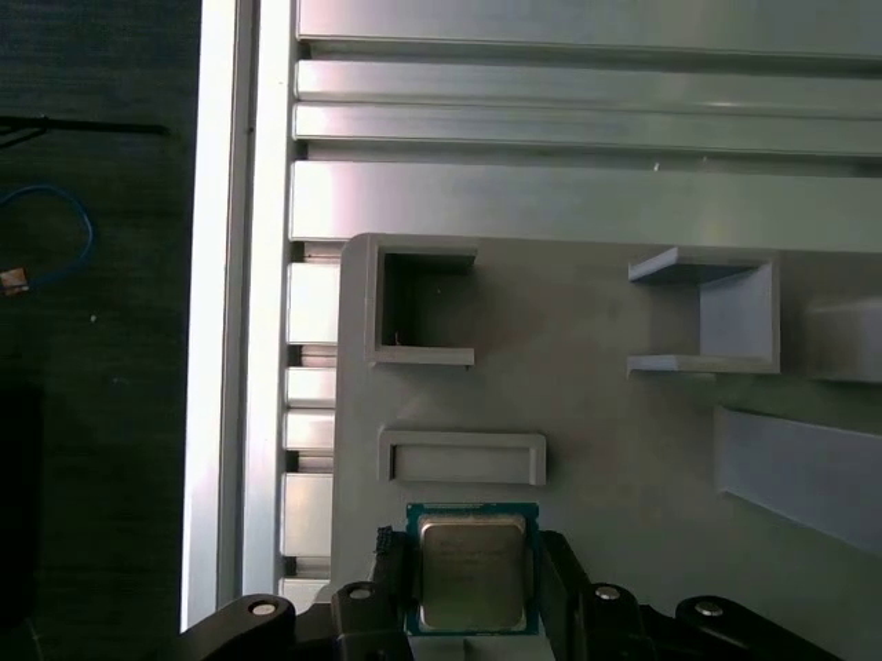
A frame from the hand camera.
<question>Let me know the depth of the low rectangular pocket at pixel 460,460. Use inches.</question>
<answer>7.5 inches.</answer>
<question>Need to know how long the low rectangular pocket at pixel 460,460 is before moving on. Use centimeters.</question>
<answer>5.8 centimeters.</answer>
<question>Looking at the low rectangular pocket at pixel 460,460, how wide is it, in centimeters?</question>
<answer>1.8 centimeters.</answer>
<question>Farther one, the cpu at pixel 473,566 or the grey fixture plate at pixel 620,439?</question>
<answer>The grey fixture plate.</answer>
